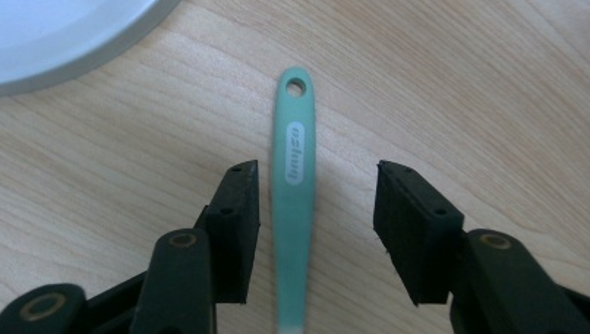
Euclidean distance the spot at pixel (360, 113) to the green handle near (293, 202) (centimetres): 4.7
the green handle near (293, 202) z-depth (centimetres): 12.6
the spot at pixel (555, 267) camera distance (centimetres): 14.8
